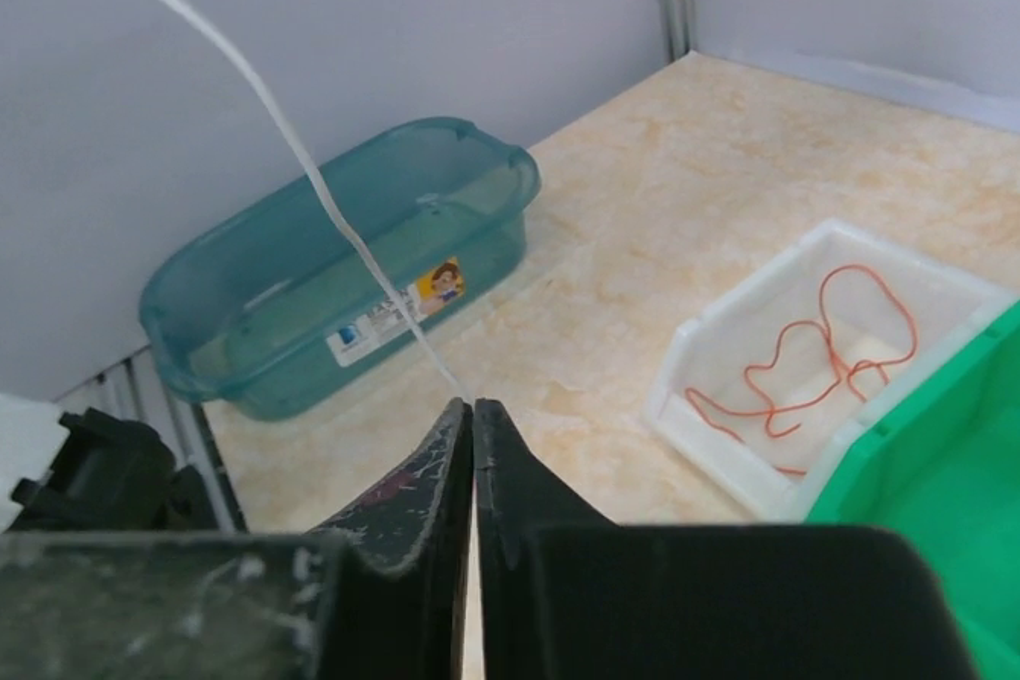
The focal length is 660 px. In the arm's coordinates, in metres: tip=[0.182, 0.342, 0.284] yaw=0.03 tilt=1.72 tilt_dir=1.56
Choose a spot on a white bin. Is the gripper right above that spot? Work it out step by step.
White bin: at (774, 470)
Where the gripper would land: below the picture
Error right in the picture ≈ 0.108 m
Error up in the picture ≈ 0.119 m
Picture right, in the arm's axes = (cos(yaw), sin(yaw)) = (cos(0.03), sin(0.03)) = (1.000, 0.030)
Picture up, in the arm's axes = (-sin(yaw), cos(yaw)) = (-0.030, 1.000)
Move = error right × picture right + error up × picture up = 0.108 × (1.000, 0.030) + 0.119 × (-0.030, 1.000) = (0.104, 0.122) m
Target = tip + move = (0.182, 0.342) + (0.104, 0.122) = (0.286, 0.464) m
Distance to move = √(0.104² + 0.122²) = 0.160 m
Lined up (within 0.02 m)? 0.160 ≥ 0.02, so no
